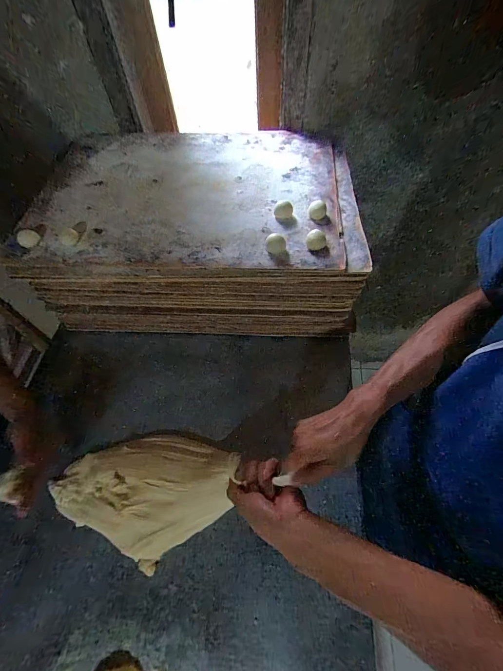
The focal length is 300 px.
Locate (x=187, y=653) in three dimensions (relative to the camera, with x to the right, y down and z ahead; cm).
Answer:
(-8.1, 40.5, 38.0)

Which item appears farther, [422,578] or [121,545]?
[121,545]

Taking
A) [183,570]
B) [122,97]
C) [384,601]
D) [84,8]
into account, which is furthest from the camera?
[122,97]

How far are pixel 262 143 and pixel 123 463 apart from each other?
71.7 cm

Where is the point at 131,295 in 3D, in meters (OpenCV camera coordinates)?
(-0.227, -0.075, 0.563)

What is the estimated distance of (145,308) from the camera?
58.9 centimetres

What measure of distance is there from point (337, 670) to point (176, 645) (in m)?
0.204

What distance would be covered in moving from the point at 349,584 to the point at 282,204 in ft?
1.801

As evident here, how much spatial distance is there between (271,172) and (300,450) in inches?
20.88

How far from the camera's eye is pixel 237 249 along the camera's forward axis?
501 mm

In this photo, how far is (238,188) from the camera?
23.22 inches

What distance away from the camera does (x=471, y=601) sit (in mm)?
298

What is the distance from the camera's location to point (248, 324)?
23.61 inches

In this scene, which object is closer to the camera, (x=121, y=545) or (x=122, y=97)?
(x=121, y=545)

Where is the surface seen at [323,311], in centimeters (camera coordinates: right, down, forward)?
(13.5, -4.5, 56.0)

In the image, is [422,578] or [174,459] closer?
[422,578]

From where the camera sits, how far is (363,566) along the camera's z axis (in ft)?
1.104

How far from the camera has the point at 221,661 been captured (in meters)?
0.375

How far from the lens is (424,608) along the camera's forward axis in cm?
30.4

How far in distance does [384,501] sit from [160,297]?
474 millimetres

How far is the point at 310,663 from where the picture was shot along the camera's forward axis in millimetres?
372

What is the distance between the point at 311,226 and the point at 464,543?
0.481 meters

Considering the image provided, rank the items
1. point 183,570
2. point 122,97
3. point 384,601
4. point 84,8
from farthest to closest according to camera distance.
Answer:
1. point 122,97
2. point 84,8
3. point 183,570
4. point 384,601
